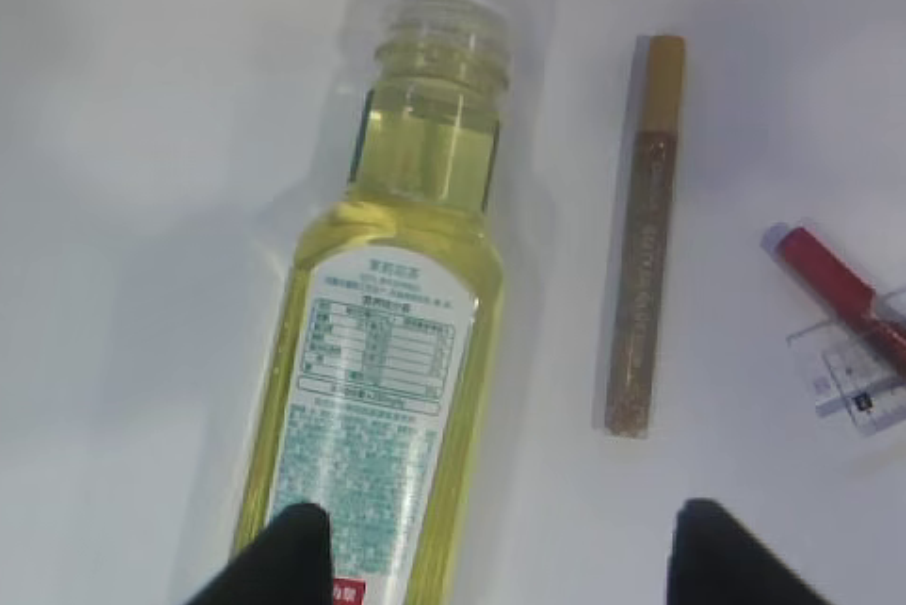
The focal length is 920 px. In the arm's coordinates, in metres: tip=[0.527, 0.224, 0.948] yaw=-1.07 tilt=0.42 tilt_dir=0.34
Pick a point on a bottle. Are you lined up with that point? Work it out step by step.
Bottle: pixel (385, 392)
Spot straight below the gripper: (462, 463)
Gap right in the image ≈ -0.021 m
Gap up in the image ≈ 0.018 m
Image right, in the arm's axes = (cos(yaw), sin(yaw)) = (cos(-1.07), sin(-1.07)) = (0.480, -0.877)
Image up, in the arm's axes = (-sin(yaw), cos(yaw)) = (0.877, 0.480)
Move = gap right × image right + gap up × image up = -0.021 × (0.480, -0.877) + 0.018 × (0.877, 0.480) = (0.006, 0.027) m
Target = tip + move = (0.527, 0.224) + (0.006, 0.027) = (0.533, 0.251) m
Distance to move = √(0.006² + 0.027²) = 0.028 m
Lined up (within 0.02 m)? 0.028 ≥ 0.02, so no
